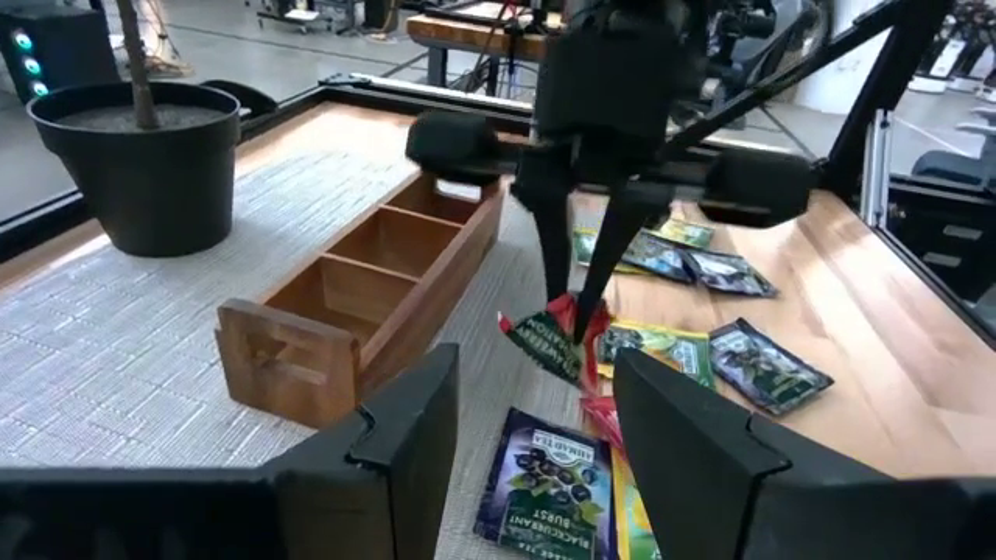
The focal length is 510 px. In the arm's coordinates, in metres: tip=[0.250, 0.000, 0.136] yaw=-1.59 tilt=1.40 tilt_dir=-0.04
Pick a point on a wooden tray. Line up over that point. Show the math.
Wooden tray: pixel (361, 280)
Where the gripper would land: below the image
Offset right in the image ≈ -0.085 m
Offset up in the image ≈ 0.181 m
Image right, in the arm's axes = (cos(yaw), sin(yaw)) = (cos(-1.59), sin(-1.59)) = (-0.019, -1.000)
Image up, in the arm's axes = (-sin(yaw), cos(yaw)) = (1.000, -0.019)
Move = offset right × image right + offset up × image up = -0.085 × (-0.019, -1.000) + 0.181 × (1.000, -0.019) = (0.183, 0.082) m
Target = tip + move = (0.250, 0.000) + (0.183, 0.082) = (0.433, 0.082) m
Length of the move = √(0.183² + 0.082²) = 0.201 m
Lined up before moving (within 0.02 m)? 0.201 ≥ 0.02, so no
